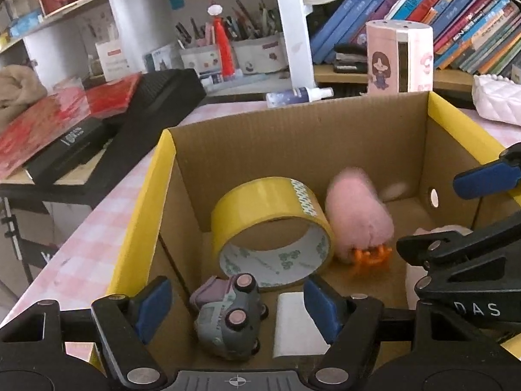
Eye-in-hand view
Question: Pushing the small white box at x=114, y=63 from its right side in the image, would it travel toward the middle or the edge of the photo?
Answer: the edge

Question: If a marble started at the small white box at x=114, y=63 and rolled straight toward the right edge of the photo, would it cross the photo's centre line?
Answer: yes

